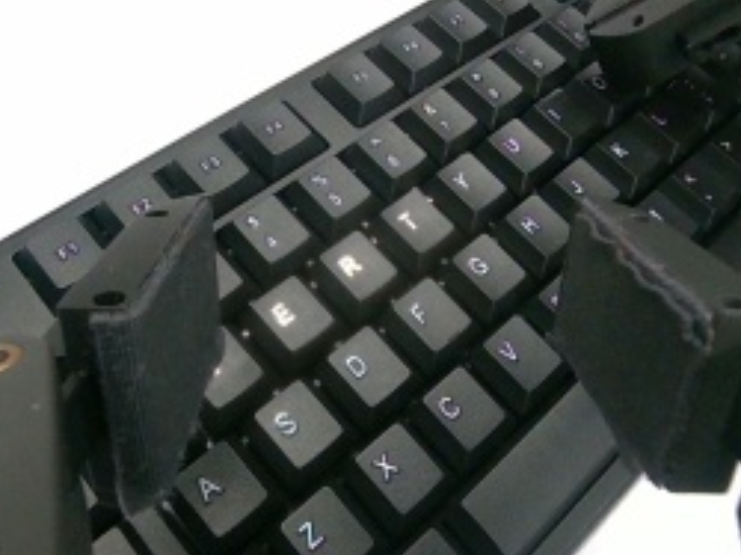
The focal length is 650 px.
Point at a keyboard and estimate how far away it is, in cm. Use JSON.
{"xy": [404, 476], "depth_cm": 12.5}
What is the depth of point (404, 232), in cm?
14.8
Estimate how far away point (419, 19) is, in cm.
18.4
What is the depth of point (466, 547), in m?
0.125
